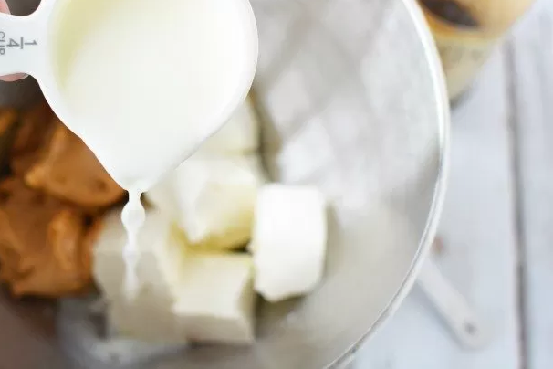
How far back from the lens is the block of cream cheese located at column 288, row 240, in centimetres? 39.2 centimetres
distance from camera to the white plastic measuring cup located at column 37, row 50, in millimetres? 301 millimetres
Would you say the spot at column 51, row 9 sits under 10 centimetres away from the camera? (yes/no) no
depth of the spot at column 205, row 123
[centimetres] 31.4 centimetres
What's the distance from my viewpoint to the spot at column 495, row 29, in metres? 0.399 metres
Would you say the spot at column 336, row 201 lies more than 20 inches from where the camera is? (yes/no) no
